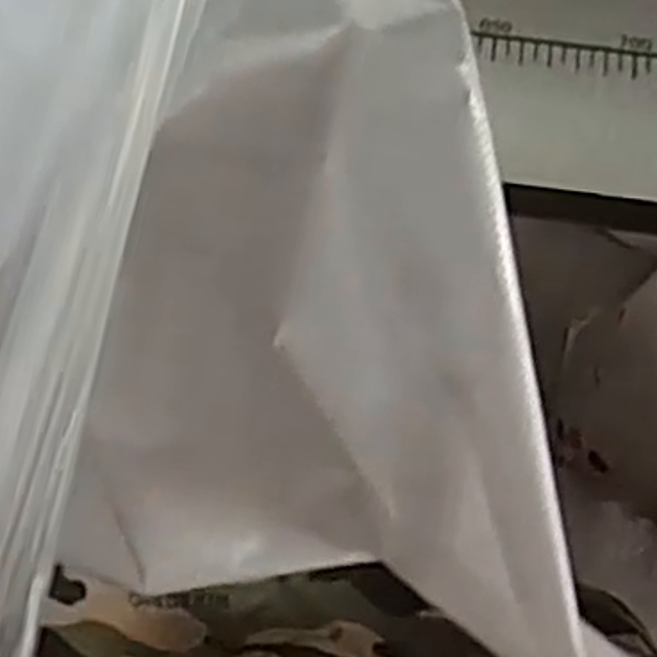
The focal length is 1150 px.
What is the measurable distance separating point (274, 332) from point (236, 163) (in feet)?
0.227

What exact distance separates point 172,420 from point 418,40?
0.181 metres

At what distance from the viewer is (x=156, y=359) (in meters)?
0.469

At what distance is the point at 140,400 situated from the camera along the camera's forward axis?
0.470 meters

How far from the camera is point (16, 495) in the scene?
29.8 centimetres

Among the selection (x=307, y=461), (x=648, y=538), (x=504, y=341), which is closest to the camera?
(x=504, y=341)

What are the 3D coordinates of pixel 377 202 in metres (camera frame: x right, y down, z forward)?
(0.017, -0.043, 0.398)

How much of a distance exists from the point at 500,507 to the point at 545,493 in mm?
17

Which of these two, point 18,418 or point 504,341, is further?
point 504,341

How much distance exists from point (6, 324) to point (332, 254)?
0.141 metres

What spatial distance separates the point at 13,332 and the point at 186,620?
32.1 cm

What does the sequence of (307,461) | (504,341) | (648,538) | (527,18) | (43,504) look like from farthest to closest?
(648,538) > (307,461) > (527,18) > (504,341) > (43,504)

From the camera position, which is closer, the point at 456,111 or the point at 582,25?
the point at 456,111

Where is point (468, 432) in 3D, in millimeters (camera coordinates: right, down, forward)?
(47, 35, 381)

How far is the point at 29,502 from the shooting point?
0.968ft

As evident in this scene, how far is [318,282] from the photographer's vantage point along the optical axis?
0.440m

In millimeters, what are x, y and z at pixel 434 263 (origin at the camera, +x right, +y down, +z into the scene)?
(35, -22, 383)

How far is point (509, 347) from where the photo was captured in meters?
0.367

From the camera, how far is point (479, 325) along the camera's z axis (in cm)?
37.3

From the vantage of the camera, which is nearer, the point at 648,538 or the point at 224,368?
the point at 224,368

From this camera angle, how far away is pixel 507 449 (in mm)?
368

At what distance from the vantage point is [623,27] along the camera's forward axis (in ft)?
1.394

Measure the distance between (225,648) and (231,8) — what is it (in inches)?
13.26
